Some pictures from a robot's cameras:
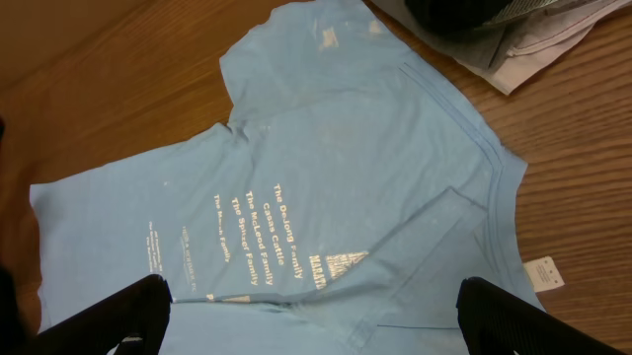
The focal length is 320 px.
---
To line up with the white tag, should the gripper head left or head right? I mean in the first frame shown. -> right
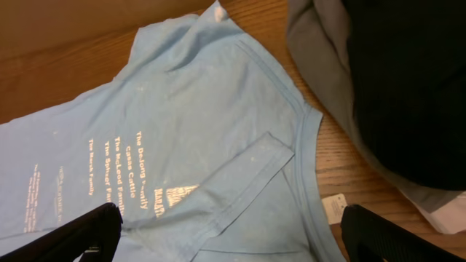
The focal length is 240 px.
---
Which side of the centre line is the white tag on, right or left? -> right
